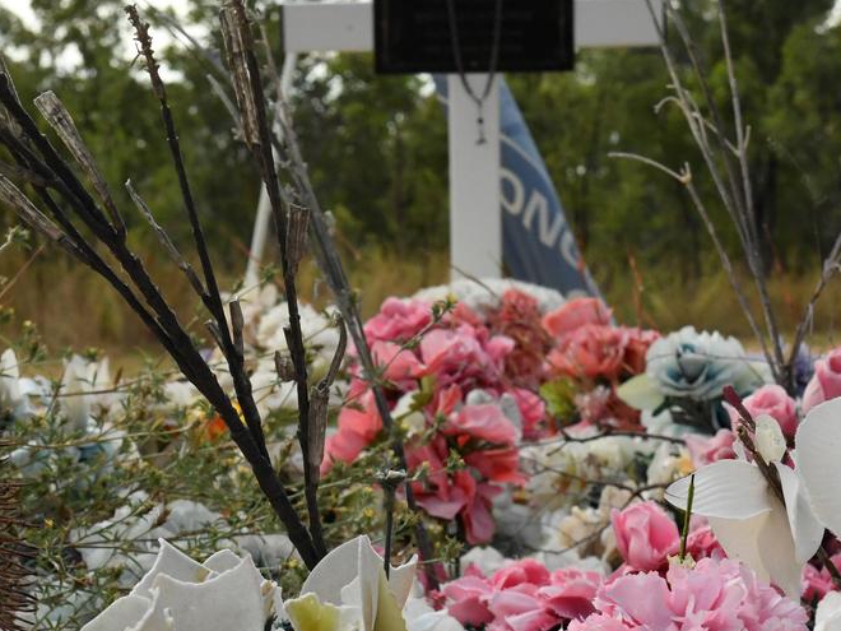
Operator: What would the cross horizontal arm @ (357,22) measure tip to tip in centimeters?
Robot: 52 cm
